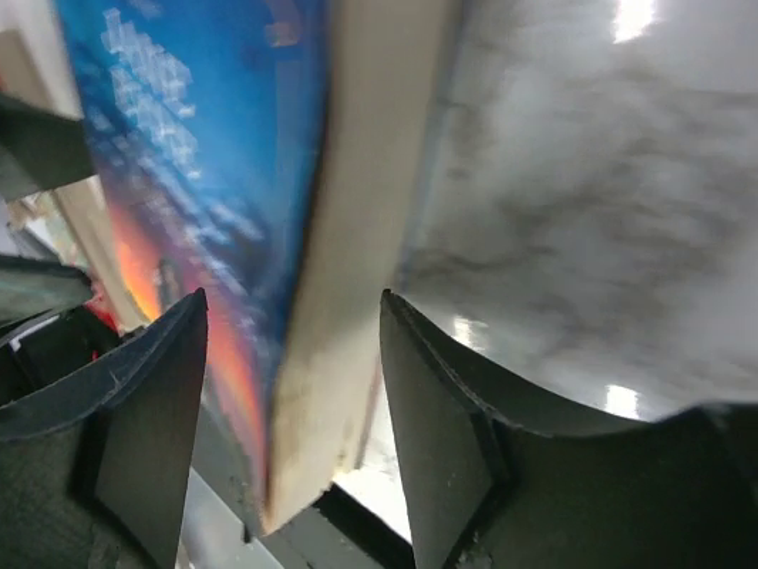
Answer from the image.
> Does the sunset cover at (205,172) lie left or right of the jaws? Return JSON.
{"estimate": "left"}
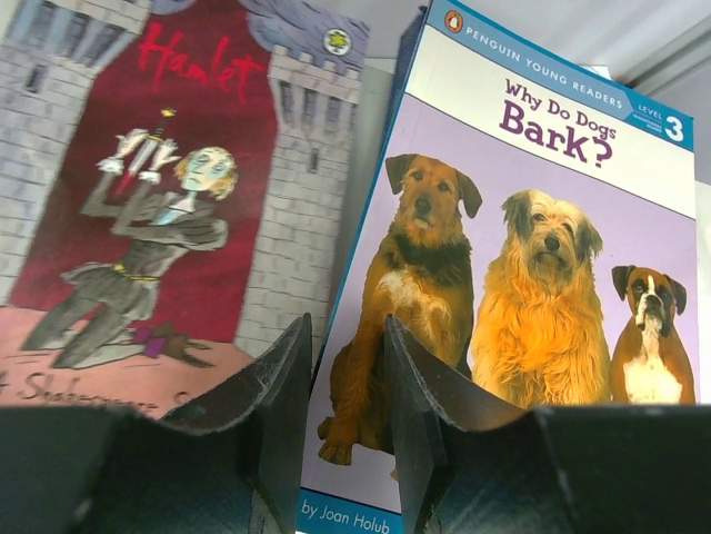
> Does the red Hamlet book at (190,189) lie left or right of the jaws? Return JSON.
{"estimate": "left"}
